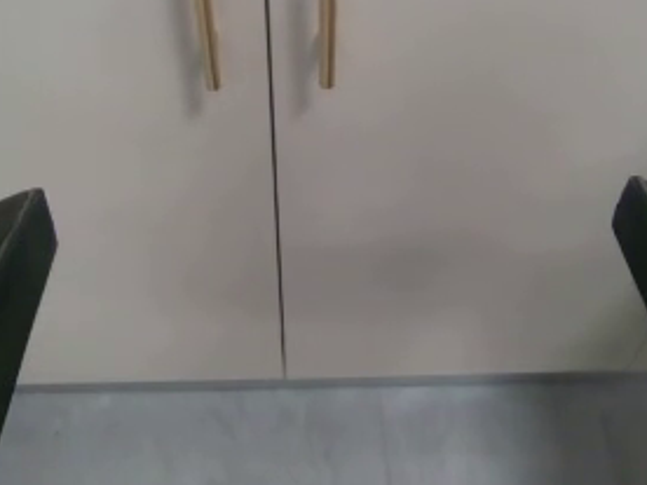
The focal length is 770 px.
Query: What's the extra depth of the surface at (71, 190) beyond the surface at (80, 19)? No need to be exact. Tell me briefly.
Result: Estimated 5 inches.
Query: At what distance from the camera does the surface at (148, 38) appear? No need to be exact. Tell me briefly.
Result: I'd say 21 inches.
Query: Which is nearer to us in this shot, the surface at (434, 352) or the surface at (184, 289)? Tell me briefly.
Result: I'd say the surface at (184, 289).
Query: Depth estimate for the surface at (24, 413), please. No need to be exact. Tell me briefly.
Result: The depth is 40 inches.
